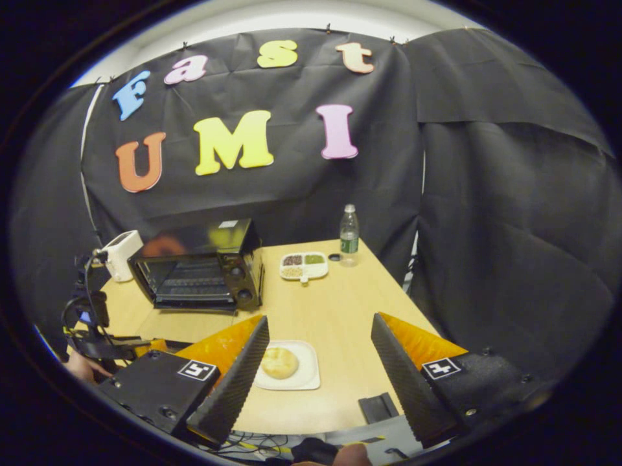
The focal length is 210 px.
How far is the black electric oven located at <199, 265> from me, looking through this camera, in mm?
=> About 644 millimetres.
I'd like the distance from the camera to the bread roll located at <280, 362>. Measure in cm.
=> About 30.1 centimetres.
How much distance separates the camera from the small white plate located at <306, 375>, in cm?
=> About 30.7 centimetres.
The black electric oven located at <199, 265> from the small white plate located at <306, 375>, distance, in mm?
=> About 536 millimetres.
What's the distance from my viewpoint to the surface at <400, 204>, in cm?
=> About 100.3 centimetres.
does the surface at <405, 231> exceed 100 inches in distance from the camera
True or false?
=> False.
